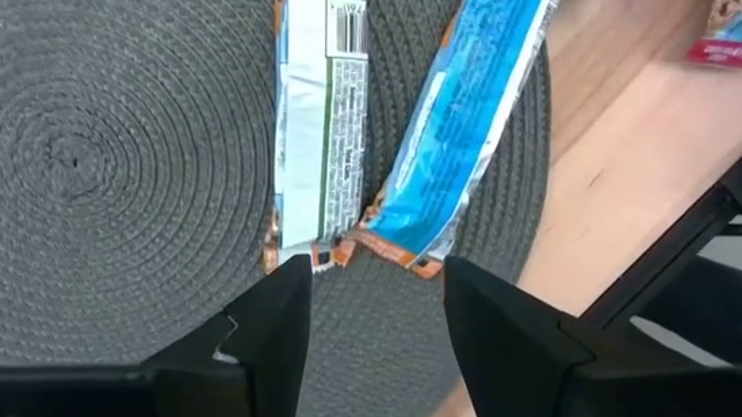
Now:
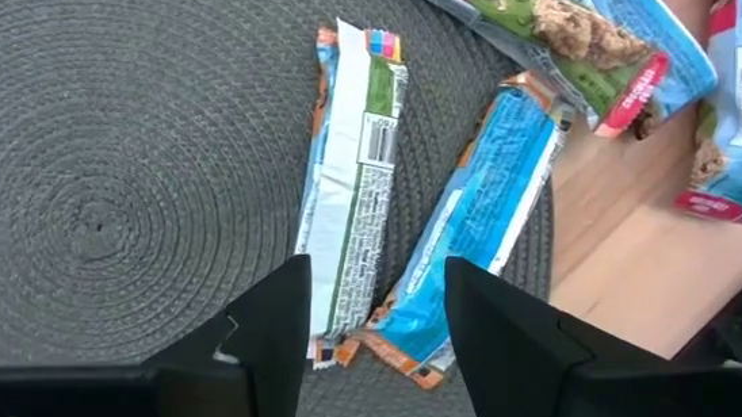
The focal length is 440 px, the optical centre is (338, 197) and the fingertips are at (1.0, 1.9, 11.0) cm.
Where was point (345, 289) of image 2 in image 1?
[332, 192]
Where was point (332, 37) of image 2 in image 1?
out of view
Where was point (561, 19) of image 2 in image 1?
out of view
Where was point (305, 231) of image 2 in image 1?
[281, 139]
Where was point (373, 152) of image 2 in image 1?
[341, 42]
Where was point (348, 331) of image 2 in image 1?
[341, 232]
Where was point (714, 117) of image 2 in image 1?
out of view
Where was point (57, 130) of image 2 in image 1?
[3, 66]
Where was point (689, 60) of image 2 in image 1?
out of view
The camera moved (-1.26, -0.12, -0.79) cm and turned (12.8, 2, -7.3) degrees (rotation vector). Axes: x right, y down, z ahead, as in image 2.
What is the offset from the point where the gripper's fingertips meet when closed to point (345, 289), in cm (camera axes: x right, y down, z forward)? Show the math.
Same point in image 1: (332, 192)
Lens distortion: small
Without the rotation = (332, 192) rotated by (-12.8, -2, 7.3) degrees = (311, 290)
Parallax in x = 311 − 345 = -34 px
Pixels from centre = 311 − 338 = -27 px
Depth = (focal length × move right − pixels from centre × move ahead) ÷ parallax = (440 × (-1.26) − (-27) × (-0.79)) ÷ (-34) = (-554.4 − 21.33) ÷ (-34) = -575.73 ÷ (-34) = 16.9 cm
Right of the camera = (x − centre x) × depth ÷ focal length = (345 − 338) × 16.9 ÷ 440 = 0.3 cm
Down from the camera = (y − centre y) × depth ÷ focal length = (289 − 197) × 16.9 ÷ 440 = 3.5 cm
From the fingertips = (right, down, depth) − fingertips = (0.3, 3.5, 16.9) − (1.0, 1.9, 11.0) = (-0.7, 1.6, 5.9) cm
If I closed now, would that point be between the fingertips? no
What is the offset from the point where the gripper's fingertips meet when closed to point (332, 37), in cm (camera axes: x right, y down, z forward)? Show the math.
Same point in image 1: out of view, so can't triangulate
Estimated depth ≈ 17.0 cm
Right of the camera = (x − centre x) × depth ÷ focal length = (332 − 338) × 17.0 ÷ 440 = -0.2 cm
Down from the camera = (y − centre y) × depth ÷ focal length = (37 − 197) × 17.0 ÷ 440 = -6.2 cm
From the fingertips = (right, down, depth) − fingertips = (-0.2, -6.2, 17.0) − (1.0, 1.9, 11.0) = (-1.2, -8.1, 6.0) cm
If I closed now, would that point be between the fingertips? no
